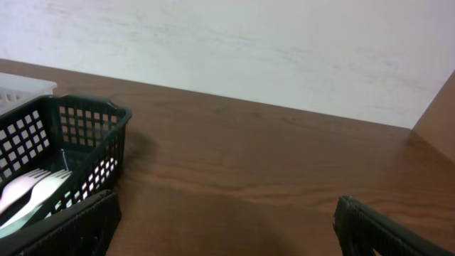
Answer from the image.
The distance from the camera to the white basket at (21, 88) is 32.8 cm.
For the fingertips to be even with the fork at (46, 187), the arm must advance 14.5 cm.
The side-to-side move that centers the gripper on the fork at (46, 187) is 21.5 cm to the left.
The left-right offset of the white basket with respect to the end effector is 29.4 cm to the left.
